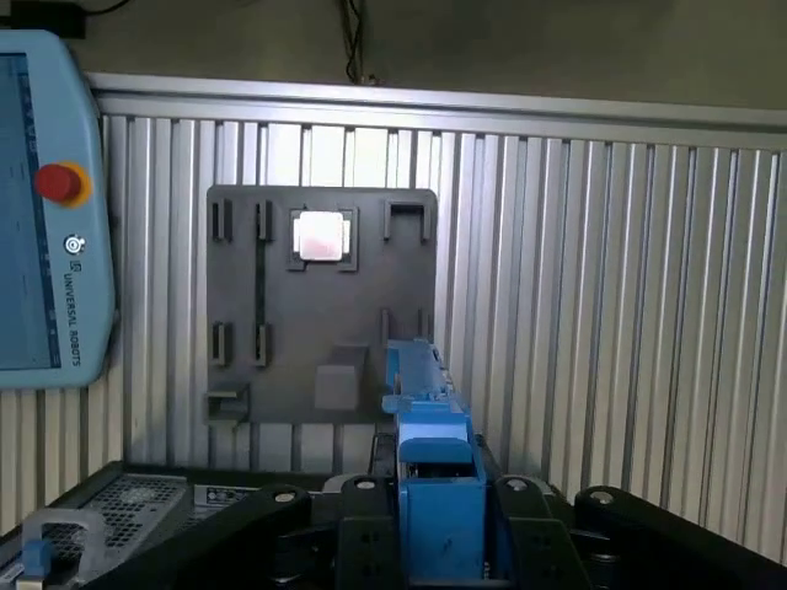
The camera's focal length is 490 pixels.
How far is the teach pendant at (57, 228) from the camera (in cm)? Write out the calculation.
Actual size ≈ 29.0 cm
Endpoints: (57, 37), (57, 387)
Apparent size = 387 − 37 = 350 px
Depth = focal length × actual size / apparent size = 490 × 29.0 / 350 = 40.6 cm
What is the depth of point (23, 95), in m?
0.387
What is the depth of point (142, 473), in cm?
43.9
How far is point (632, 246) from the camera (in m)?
0.450
